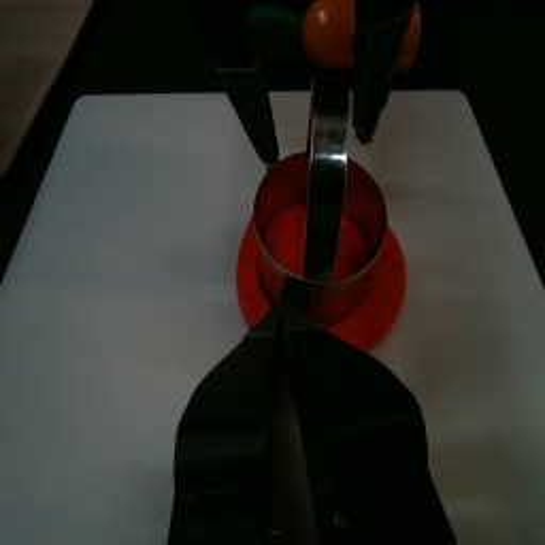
> Measure the surface at (450, 339) to the surface at (499, 258), straight line.
Roughly 4.7 centimetres.
> Taking the surface at (452, 339) as the closer one, how much farther is the surface at (405, 190)?
Roughly 3.7 centimetres.
> From this vantage point, how far off is the surface at (499, 258)?
Roughly 16.2 centimetres.
> Seen from the camera, which is farther off, the surface at (414, 273) or the surface at (201, 54)?
The surface at (201, 54).
> Which object, the surface at (101, 20) or the surface at (450, 339), has more distance to the camera?
The surface at (101, 20).
> distance from the surface at (201, 54) to the surface at (405, 190)?
Roughly 16.8 centimetres.
> how far is the surface at (101, 20) from the surface at (414, 273) in real life
Roughly 28.5 centimetres.
